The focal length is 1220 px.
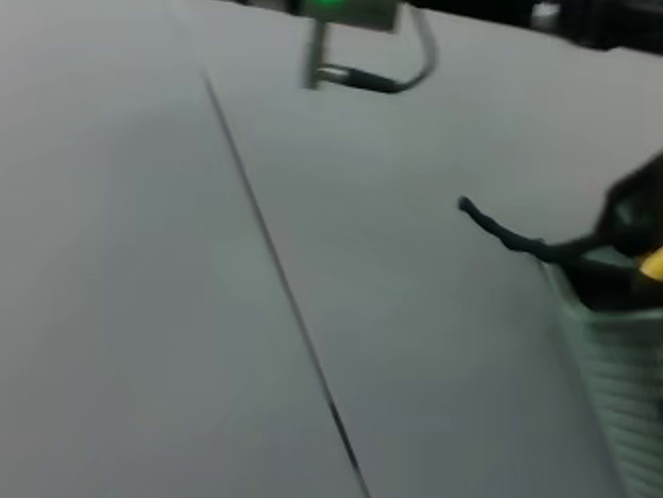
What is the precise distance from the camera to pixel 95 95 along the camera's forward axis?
2.398ft

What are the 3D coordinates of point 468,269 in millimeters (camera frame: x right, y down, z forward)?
(88, 13, 782)

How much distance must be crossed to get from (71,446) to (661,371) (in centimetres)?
34.4

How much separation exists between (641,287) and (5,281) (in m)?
0.369

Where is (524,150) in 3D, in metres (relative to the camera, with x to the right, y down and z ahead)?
(0.126, -0.065, 0.793)

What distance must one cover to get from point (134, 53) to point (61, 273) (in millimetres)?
135

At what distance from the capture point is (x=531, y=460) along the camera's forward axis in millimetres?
783

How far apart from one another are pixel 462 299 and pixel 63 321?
0.797 ft

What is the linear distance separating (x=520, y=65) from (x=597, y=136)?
0.232 feet

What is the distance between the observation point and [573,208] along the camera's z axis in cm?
79.8

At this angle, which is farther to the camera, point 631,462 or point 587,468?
point 587,468

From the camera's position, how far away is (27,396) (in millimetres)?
715

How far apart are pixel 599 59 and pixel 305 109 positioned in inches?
8.07

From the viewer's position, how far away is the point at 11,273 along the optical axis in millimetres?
717

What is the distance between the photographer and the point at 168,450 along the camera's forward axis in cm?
73.2

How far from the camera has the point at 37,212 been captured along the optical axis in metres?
0.721

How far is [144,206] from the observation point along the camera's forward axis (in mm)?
735

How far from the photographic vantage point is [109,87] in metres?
0.732

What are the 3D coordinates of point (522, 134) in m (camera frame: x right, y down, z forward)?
(0.125, -0.076, 0.794)

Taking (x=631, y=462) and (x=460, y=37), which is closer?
(x=631, y=462)
